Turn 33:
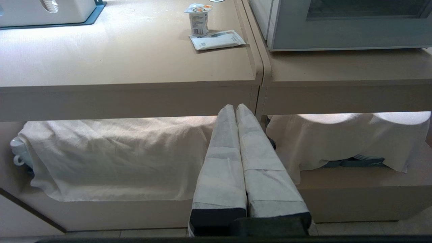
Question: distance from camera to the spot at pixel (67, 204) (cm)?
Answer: About 80.8 cm.

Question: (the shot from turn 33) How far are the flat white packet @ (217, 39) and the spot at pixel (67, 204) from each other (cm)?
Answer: About 80.1 cm.

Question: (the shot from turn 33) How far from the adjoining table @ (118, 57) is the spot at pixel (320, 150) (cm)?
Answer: About 68.6 cm.

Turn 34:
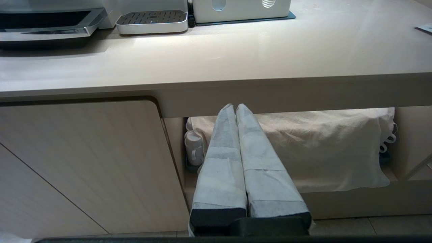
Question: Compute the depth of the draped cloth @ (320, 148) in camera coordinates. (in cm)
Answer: About 76.3 cm.

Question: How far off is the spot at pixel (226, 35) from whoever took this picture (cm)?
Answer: About 56.7 cm.

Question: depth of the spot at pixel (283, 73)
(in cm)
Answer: About 44.4 cm.

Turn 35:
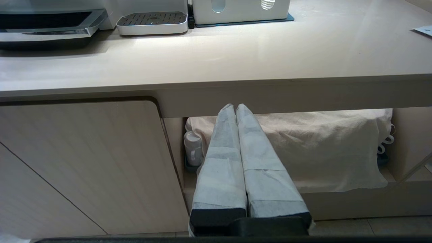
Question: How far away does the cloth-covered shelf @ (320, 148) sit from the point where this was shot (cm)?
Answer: About 76.7 cm.

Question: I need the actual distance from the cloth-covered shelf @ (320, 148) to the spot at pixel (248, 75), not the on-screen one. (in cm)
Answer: About 47.4 cm.

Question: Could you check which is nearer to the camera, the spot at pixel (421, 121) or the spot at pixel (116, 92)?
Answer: The spot at pixel (116, 92).

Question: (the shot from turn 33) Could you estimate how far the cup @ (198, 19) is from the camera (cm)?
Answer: About 52.9 cm.

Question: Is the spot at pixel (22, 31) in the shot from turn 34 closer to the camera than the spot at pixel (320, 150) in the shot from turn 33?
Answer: Yep.

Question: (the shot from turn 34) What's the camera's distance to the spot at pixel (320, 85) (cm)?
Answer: About 45.2 cm.

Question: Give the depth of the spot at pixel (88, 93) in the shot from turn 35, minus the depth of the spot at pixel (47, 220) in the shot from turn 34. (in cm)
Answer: -45.5 cm.

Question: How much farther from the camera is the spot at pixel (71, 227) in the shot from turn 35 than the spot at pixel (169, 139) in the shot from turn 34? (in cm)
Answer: 39.3 cm.

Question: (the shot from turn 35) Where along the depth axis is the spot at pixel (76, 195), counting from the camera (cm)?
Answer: About 75.3 cm.

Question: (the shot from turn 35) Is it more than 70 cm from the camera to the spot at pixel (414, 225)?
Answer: Yep.

